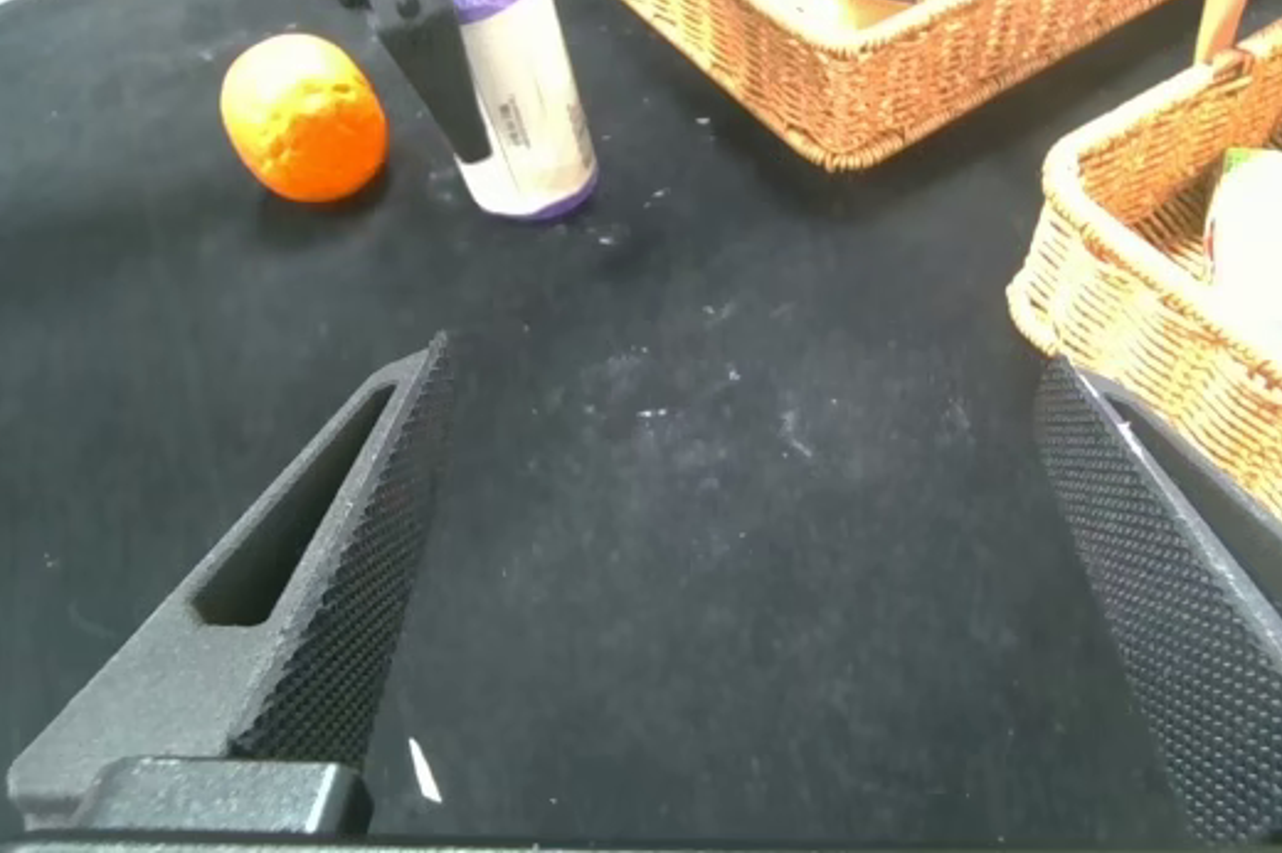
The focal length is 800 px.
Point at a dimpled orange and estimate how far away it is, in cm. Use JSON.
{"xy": [299, 102], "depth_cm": 36.6}
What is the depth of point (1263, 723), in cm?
7.0
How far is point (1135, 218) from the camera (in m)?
0.322
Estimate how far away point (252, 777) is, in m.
0.066
